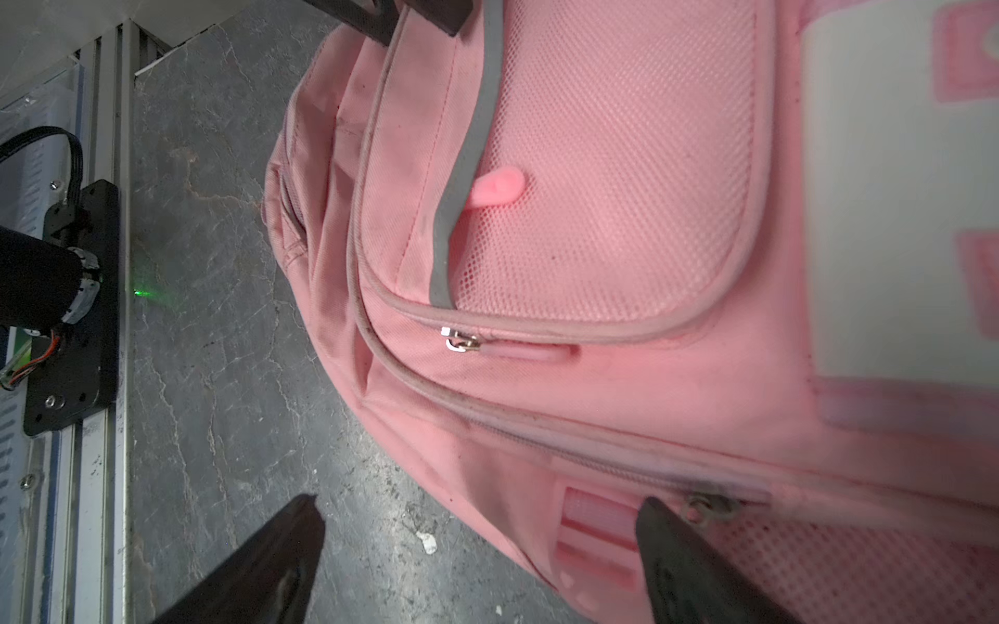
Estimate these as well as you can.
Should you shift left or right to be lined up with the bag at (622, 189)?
right

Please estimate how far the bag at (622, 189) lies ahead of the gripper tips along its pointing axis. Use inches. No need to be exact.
2

